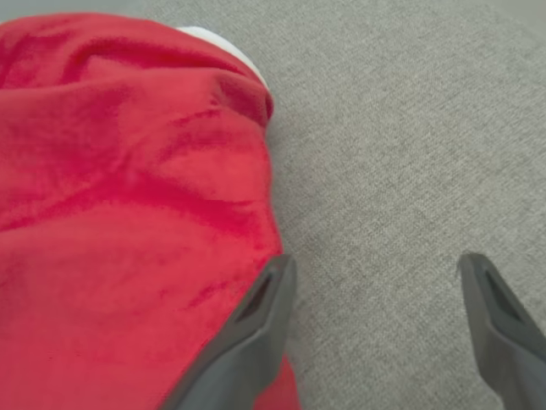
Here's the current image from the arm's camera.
**Which of the point at 514,359 and the point at 526,119 is at the front, depth-wise? Answer in a sentence.**
The point at 514,359 is closest.

**Give the 3D distance separating the point at 515,380 and the point at 506,372. In cm, please. Answer in a sentence.**
They're about 0.4 cm apart.

**Is the camera more than 9 cm away from the point at 478,200? True or false?**
True

**At what distance from the camera does the point at 515,380 appear, in cm? Tell me briefly.**
Close to 6.1 cm.

